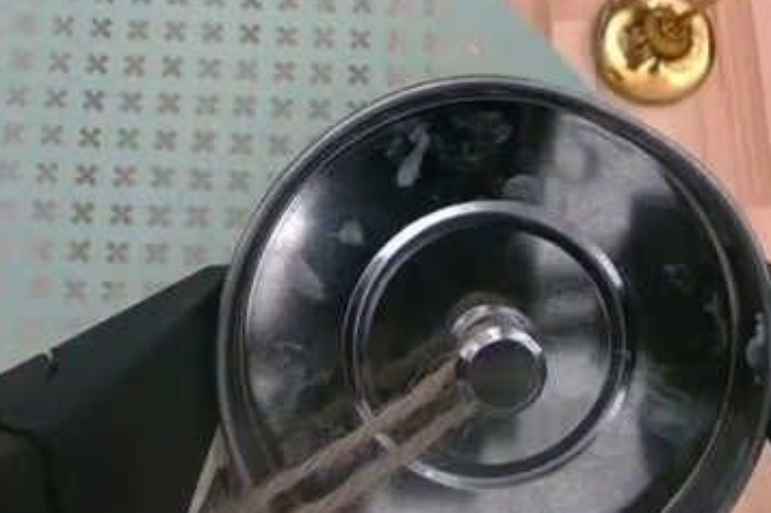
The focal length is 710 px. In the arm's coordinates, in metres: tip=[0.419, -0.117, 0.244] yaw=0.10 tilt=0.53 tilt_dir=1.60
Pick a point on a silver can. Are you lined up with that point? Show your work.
Silver can: pixel (492, 330)
Where the gripper would land: (486, 296)
Gap right in the picture ≈ -0.001 m
Gap up in the picture ≈ -0.004 m
Picture right, in the arm's axes = (cos(yaw), sin(yaw)) = (cos(0.10), sin(0.10)) = (0.995, 0.100)
Picture up, in the arm's axes = (-sin(yaw), cos(yaw)) = (-0.100, 0.995)
Move = gap right × picture right + gap up × picture up = -0.001 × (0.995, 0.100) + (-0.004) × (-0.100, 0.995) = (-0.001, -0.004) m
Goal = tip + move = (0.419, -0.117) + (-0.001, -0.004) = (0.418, -0.121) m
Distance to move = √((-0.001)² + (-0.004)²) = 0.004 m
Lined up (within 0.02 m)? 0.004 < 0.02, so yes
